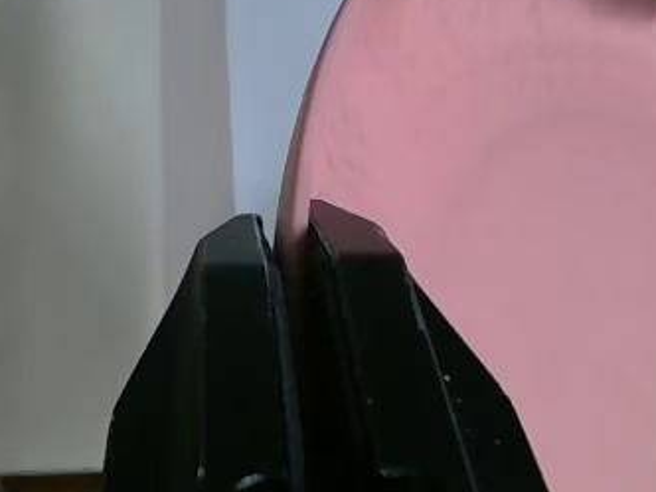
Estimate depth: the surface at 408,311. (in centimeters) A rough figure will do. 7 centimeters
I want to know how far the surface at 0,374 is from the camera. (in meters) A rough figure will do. 0.29 meters
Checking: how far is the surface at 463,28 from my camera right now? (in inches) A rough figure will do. 6 inches
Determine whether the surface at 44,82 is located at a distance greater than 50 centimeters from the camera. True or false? false
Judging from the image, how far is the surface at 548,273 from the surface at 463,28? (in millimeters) 47 millimeters
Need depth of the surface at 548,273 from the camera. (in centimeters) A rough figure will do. 15 centimeters
